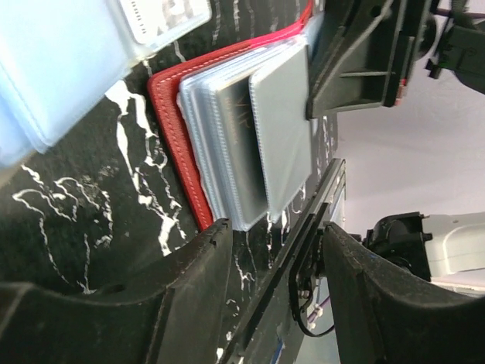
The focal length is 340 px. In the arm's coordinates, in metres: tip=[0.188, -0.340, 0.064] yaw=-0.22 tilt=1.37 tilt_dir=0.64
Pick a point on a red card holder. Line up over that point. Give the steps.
Red card holder: at (163, 84)
Spot straight below the gripper: (175, 223)
Error right in the image ≈ -0.022 m
Error up in the image ≈ 0.062 m
Image right, in the arm's axes = (cos(yaw), sin(yaw)) = (cos(-0.22), sin(-0.22)) = (0.976, -0.218)
Image up, in the arm's axes = (-sin(yaw), cos(yaw)) = (0.218, 0.976)
Move = error right × image right + error up × image up = -0.022 × (0.976, -0.218) + 0.062 × (0.218, 0.976) = (-0.008, 0.065) m
Target = tip + move = (0.188, -0.340) + (-0.008, 0.065) = (0.180, -0.275) m
Distance to move = √((-0.008)² + 0.065²) = 0.065 m
Lined up already (within 0.02 m)? 0.065 ≥ 0.02, so no
